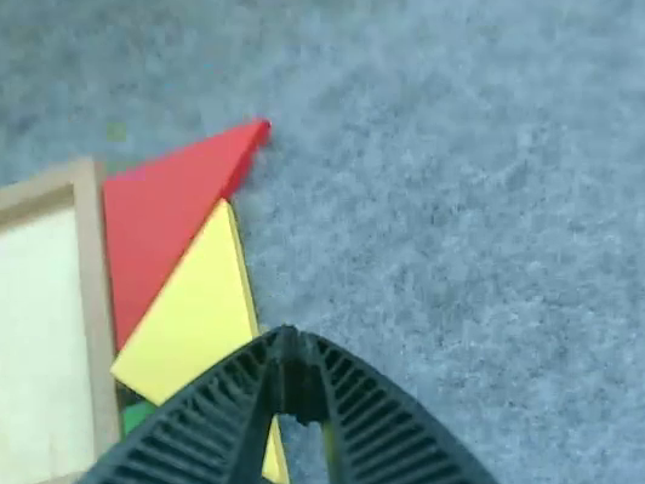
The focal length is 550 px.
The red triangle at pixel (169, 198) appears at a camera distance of 0.195 m.
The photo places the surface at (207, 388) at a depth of 0.100 m.
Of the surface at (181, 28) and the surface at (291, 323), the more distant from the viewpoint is the surface at (181, 28).
